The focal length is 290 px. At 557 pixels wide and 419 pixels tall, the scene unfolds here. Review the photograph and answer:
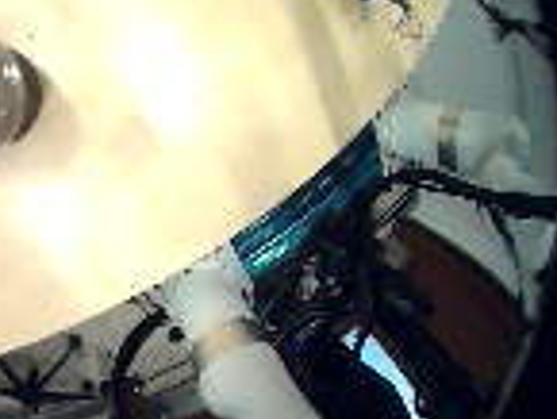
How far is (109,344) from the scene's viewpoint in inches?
47.35

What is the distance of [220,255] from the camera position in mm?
443

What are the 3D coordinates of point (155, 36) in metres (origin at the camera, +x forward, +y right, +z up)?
(0.262, -0.105, 0.181)

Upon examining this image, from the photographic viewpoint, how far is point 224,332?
1.124 feet

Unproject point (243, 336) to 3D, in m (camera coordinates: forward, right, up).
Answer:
(0.342, -0.025, -0.139)

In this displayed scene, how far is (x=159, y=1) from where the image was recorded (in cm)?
25.4

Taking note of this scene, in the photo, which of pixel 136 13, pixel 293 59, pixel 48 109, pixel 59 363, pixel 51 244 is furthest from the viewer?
pixel 59 363

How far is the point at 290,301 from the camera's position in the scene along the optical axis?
2.134ft

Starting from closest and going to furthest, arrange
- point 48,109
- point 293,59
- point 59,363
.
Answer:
point 48,109, point 293,59, point 59,363

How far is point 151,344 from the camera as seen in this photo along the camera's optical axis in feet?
4.249

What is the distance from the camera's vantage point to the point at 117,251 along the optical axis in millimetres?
318

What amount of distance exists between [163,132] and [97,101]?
0.264 feet

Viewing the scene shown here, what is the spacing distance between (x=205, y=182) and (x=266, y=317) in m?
0.383

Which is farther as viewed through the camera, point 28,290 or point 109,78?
point 28,290

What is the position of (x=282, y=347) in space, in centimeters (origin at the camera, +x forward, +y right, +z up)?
(70.9, 4.1, -30.5)

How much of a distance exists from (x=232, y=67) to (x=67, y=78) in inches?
7.38

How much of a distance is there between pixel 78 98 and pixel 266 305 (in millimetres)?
506

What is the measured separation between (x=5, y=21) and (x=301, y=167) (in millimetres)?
401

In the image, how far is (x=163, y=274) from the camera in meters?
0.366

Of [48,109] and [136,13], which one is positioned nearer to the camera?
[48,109]

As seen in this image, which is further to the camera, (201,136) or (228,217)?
(228,217)

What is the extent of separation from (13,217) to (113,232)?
12.4 centimetres

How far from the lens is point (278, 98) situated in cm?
37.1
